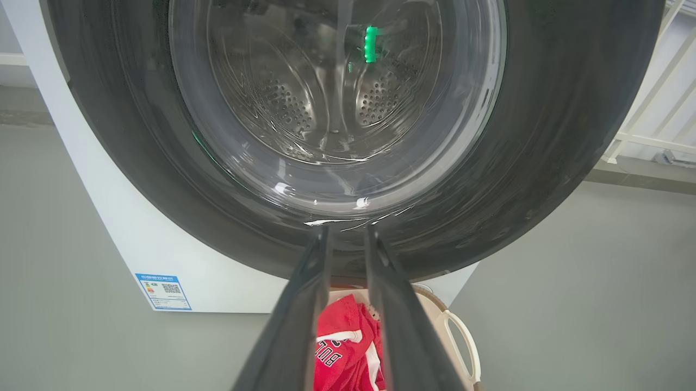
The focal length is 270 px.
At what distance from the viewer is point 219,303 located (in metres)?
0.545

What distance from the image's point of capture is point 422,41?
11.83 inches

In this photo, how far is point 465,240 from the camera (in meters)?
0.339

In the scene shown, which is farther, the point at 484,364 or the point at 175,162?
the point at 484,364

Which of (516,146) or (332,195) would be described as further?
(332,195)

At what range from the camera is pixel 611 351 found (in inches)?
24.69

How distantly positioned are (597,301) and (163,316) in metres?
1.147

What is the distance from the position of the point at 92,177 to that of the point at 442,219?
487 millimetres

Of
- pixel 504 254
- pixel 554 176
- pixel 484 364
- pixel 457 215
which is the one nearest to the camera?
pixel 554 176

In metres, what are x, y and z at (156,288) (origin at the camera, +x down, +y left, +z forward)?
(0.154, 0.374, 0.512)

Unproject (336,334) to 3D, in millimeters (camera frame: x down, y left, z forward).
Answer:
(188, 18, 401)

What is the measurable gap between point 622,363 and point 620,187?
1.290 m

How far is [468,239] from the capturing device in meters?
0.336

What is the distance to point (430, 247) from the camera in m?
0.357

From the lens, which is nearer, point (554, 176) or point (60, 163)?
point (554, 176)

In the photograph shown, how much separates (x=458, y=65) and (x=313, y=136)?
0.203 metres

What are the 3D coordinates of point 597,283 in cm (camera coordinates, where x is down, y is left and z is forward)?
(23.3, -79.0, 81.9)

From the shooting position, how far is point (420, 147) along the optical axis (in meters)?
0.366

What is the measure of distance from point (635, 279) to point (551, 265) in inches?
11.88

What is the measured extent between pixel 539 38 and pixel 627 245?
48.46 inches

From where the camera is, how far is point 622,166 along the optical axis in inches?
54.82

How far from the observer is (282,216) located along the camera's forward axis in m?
0.368

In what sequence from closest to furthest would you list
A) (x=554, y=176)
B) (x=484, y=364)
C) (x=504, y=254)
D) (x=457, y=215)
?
(x=554, y=176) < (x=457, y=215) < (x=484, y=364) < (x=504, y=254)
